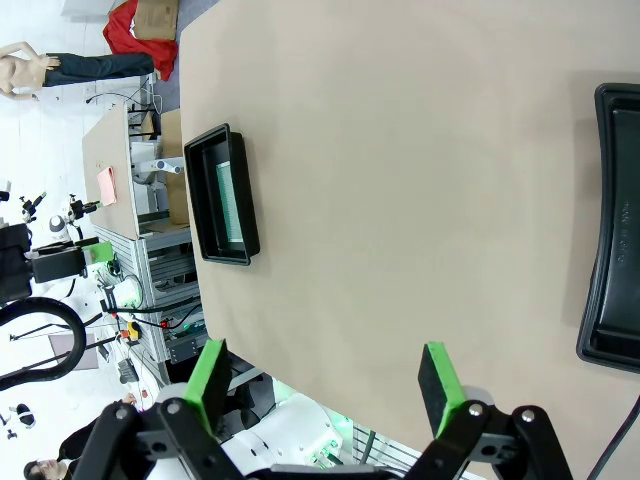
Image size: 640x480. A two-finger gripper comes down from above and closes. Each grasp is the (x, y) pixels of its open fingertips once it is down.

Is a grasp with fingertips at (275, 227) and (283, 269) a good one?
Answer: No

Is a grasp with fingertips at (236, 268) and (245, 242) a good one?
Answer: No

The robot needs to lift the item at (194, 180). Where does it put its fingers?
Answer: [[234, 238], [236, 271]]

